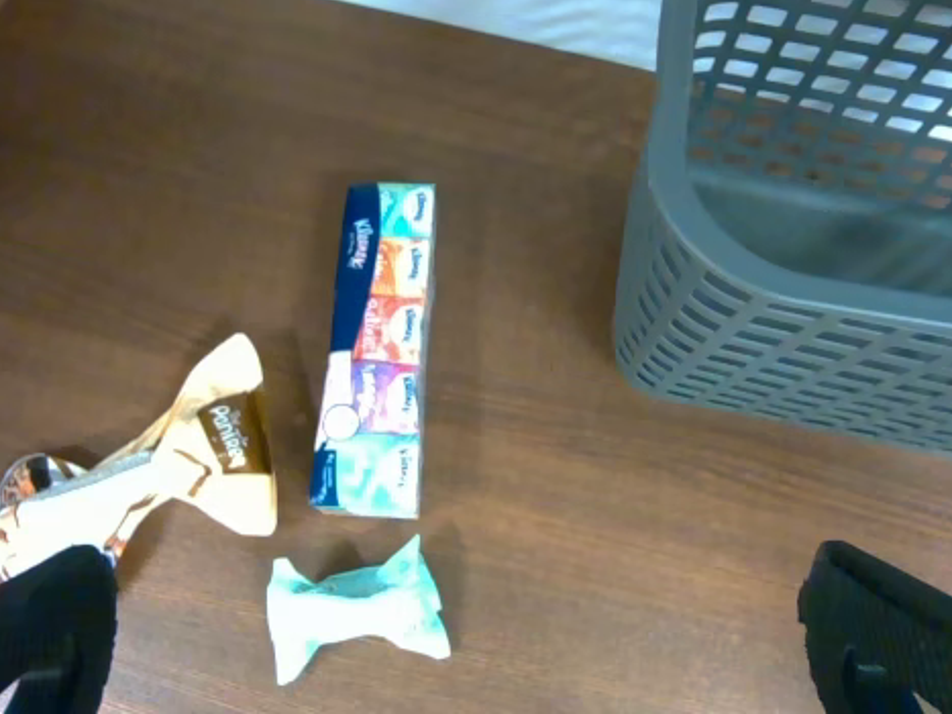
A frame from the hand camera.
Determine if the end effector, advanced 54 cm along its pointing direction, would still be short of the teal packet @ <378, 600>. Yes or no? no
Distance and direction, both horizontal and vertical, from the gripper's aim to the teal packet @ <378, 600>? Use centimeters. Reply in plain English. Adjust 7.2 cm left and 26.7 cm down.
